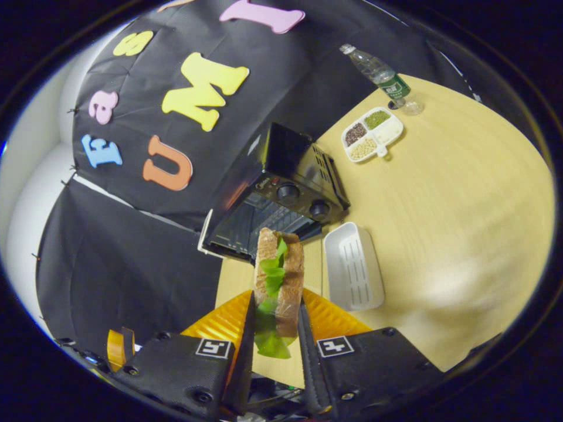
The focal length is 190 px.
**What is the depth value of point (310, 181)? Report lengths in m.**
0.317 meters

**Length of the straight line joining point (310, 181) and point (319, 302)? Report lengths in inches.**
9.5 inches

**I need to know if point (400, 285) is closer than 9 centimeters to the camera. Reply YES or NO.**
NO

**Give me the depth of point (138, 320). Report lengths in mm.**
729 millimeters

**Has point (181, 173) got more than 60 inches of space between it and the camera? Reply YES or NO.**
NO

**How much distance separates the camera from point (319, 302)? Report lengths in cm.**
11.1 centimeters

